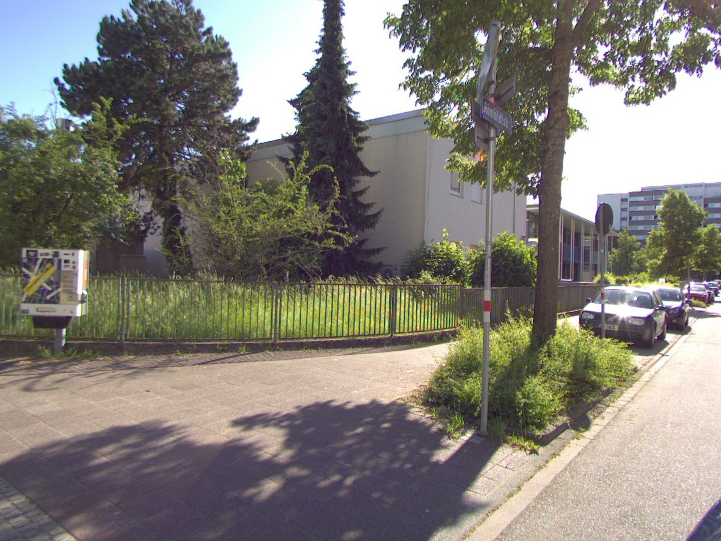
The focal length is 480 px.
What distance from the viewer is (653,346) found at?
1206 centimetres

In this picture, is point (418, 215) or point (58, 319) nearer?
point (58, 319)

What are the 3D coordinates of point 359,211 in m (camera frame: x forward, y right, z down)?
(18.60, -0.05, -2.20)

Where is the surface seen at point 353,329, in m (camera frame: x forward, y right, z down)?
(9.80, -0.14, 1.16)

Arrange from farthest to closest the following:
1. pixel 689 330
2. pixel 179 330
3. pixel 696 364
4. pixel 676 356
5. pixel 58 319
pixel 689 330, pixel 676 356, pixel 696 364, pixel 179 330, pixel 58 319

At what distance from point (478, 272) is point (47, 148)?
1354 cm

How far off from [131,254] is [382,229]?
17312 mm

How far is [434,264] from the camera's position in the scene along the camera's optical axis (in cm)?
1778

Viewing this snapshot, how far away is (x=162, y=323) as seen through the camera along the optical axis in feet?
28.5

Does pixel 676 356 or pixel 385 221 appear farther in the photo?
pixel 385 221

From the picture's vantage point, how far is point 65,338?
819cm

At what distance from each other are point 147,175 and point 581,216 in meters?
37.5

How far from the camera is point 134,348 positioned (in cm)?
799

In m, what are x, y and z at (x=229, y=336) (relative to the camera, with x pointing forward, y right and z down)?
(8.55, -2.34, 1.14)

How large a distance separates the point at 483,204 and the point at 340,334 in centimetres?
1716

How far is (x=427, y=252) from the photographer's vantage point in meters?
18.8

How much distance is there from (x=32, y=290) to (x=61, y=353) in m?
1.06

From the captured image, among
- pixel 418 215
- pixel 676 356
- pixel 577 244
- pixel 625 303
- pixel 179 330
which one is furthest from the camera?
pixel 577 244

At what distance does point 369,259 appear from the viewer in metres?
22.0

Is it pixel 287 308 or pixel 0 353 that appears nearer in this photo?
pixel 0 353

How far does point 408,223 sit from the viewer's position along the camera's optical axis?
2067cm

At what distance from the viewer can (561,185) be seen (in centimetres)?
727

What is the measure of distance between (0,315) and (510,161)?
9.76m
